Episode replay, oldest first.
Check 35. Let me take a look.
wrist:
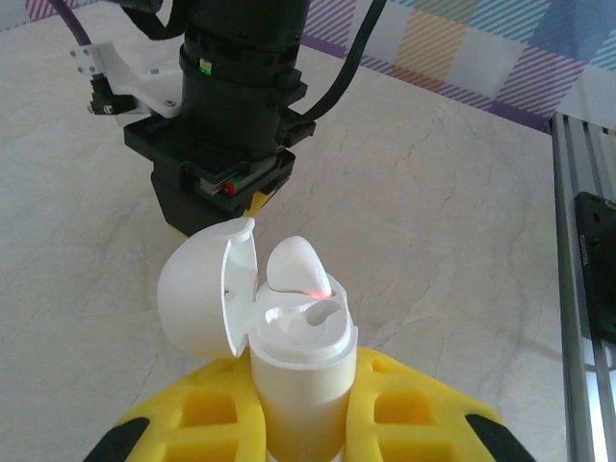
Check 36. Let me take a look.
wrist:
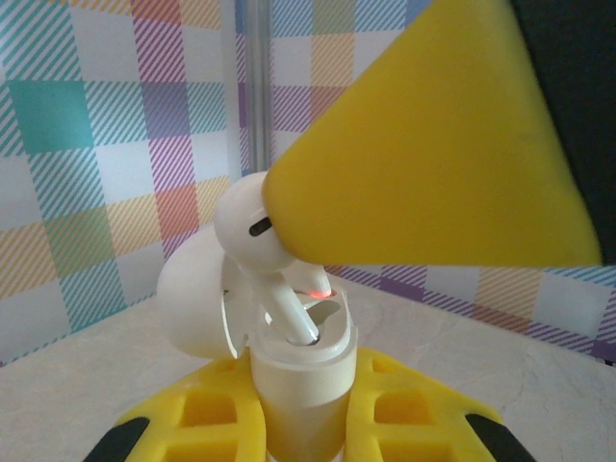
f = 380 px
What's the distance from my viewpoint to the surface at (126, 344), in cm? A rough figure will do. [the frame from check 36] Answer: The surface at (126, 344) has a depth from the camera of 52 centimetres.
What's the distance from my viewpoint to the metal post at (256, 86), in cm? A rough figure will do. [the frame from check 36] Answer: The range from the camera to the metal post at (256, 86) is 76 centimetres.
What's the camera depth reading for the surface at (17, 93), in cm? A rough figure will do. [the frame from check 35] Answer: By my estimate, the surface at (17, 93) is 40 centimetres from the camera.
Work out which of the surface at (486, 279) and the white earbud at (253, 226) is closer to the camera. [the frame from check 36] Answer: The surface at (486, 279) and the white earbud at (253, 226) differ in depth, and the closer of them is the white earbud at (253, 226).
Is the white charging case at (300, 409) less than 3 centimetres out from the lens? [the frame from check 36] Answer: Nope
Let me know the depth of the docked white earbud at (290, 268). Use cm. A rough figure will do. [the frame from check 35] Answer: The photo places the docked white earbud at (290, 268) at a depth of 8 centimetres.
